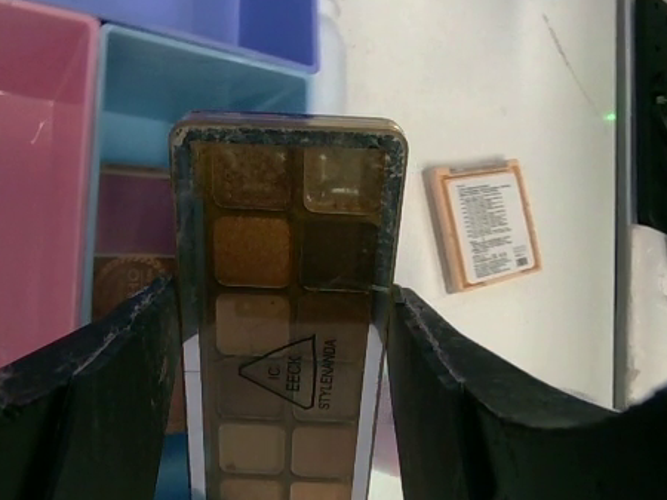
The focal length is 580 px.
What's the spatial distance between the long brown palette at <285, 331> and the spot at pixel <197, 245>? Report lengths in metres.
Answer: Approx. 0.029 m
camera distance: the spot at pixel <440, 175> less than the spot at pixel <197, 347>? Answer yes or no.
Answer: No
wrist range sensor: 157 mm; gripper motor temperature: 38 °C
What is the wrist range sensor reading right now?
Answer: 157 mm
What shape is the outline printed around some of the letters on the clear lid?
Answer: A triangle
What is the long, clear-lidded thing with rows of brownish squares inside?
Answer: A makeup palette
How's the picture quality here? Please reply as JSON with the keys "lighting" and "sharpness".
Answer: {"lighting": "dim", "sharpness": "slightly soft"}
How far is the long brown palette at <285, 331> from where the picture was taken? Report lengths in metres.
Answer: Approx. 0.138 m
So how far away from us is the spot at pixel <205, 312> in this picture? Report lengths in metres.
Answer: Approx. 0.136 m
